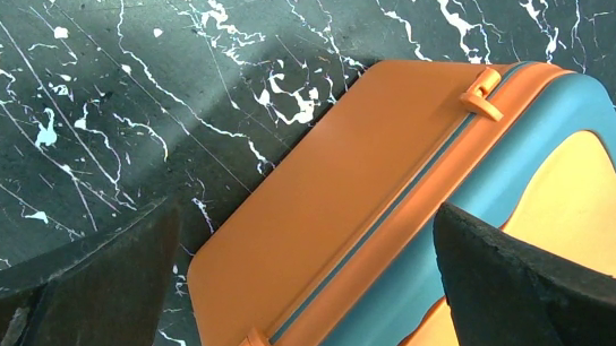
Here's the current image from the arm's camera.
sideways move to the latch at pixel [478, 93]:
7.2cm to the right
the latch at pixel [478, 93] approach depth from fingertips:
5.7cm
